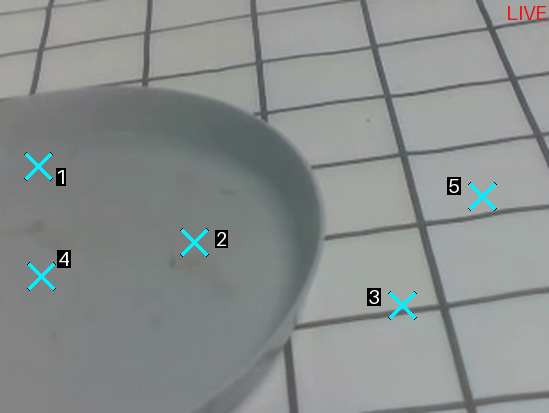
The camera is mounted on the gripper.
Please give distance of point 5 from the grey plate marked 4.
0.153 metres

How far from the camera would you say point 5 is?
0.373 metres

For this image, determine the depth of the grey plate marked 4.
0.367 metres

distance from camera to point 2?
0.371 metres

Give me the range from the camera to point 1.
0.420 metres

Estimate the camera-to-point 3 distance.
0.334 metres

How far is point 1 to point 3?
0.163 metres

